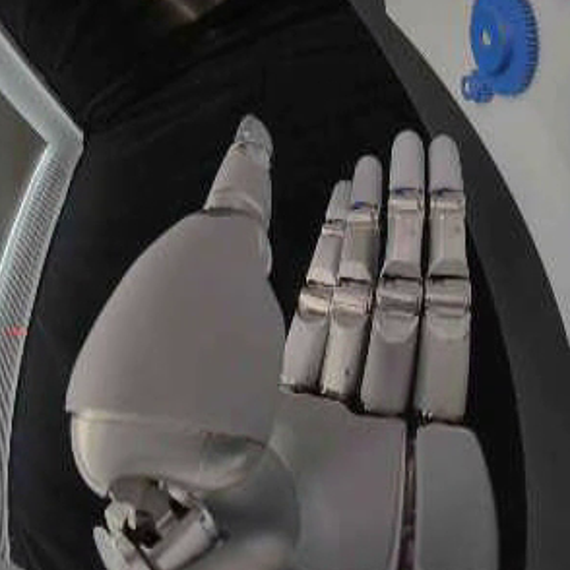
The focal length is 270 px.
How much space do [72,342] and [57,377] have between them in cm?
18.5

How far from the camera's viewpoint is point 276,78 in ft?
2.932

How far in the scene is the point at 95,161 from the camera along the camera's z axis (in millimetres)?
1223

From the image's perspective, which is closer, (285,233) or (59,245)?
(285,233)

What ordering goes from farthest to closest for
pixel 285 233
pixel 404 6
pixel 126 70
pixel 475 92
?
pixel 126 70 > pixel 285 233 > pixel 404 6 > pixel 475 92

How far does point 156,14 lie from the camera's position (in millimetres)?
854

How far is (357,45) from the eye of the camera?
81.4cm

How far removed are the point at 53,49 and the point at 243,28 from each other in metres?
1.157

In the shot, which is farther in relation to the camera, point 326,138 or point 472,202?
point 326,138

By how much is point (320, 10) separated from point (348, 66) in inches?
13.85

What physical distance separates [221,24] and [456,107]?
1215 millimetres

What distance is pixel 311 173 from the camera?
2.478ft

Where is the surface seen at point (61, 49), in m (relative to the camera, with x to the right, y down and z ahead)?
(-1.270, -1.030, 0.871)

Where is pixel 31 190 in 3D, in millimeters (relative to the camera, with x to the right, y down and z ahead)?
(-1552, -406, 1085)

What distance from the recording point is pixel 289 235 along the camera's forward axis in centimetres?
73.5

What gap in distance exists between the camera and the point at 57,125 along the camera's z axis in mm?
1196

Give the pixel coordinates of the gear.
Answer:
[499,28]

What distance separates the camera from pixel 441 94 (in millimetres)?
207
